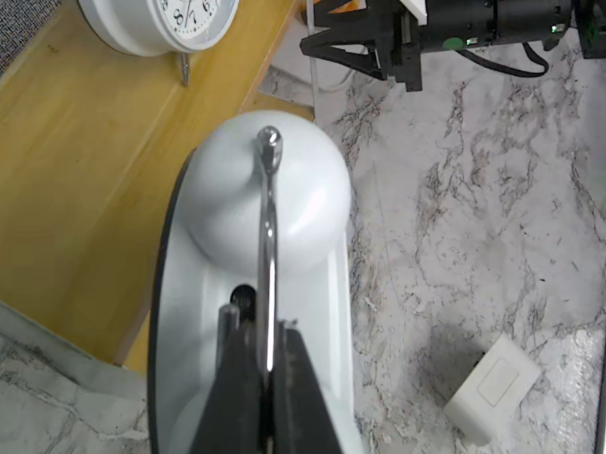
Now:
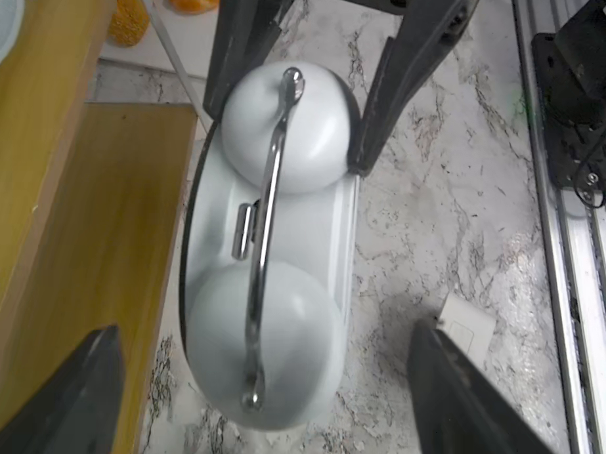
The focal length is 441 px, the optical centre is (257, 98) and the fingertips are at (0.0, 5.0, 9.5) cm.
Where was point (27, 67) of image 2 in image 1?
[226, 48]
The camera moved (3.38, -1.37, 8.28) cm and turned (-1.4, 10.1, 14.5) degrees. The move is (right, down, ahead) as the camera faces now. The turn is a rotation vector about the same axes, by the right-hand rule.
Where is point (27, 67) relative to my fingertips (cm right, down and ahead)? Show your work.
Same point in image 1: (226, 48)
Lens distortion: small
Without the rotation = (226, 48) rotated by (1.4, -10.1, -14.5) degrees = (133, 55)
Parallax in x = 133 - 27 = 106 px
Pixels from centre = 133 - 257 = -124 px
Depth = (focal length * move right - pixels from centre * move ahead) / parallax = (441 * 3.38 - (-124) * 8.28) / 106 = (1490.58 - (-1026.72)) / 106 = 2517.3 / 106 = 23.7 cm
Right of the camera = (x - centre x) * depth / focal length = (27 - 257) * 23.7 / 441 = -12.4 cm
Down from the camera = (y - centre y) * depth / focal length = (67 - 98) * 23.7 / 441 = -1.7 cm
Offset = (right, down, depth) - fingertips = (-12.4, -1.7, 23.7) - (0.0, 5.0, 9.5) = (-12.4, -6.7, 14.2) cm
Is that point where the fingertips would close? no
